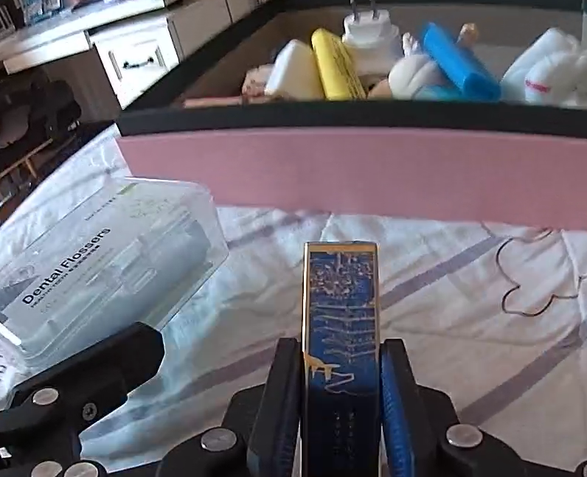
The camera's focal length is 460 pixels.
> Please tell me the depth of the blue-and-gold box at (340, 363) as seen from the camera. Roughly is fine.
Around 4 inches.
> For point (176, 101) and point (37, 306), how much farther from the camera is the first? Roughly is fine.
Around 6 inches.
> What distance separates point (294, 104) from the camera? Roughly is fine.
Around 7 inches.
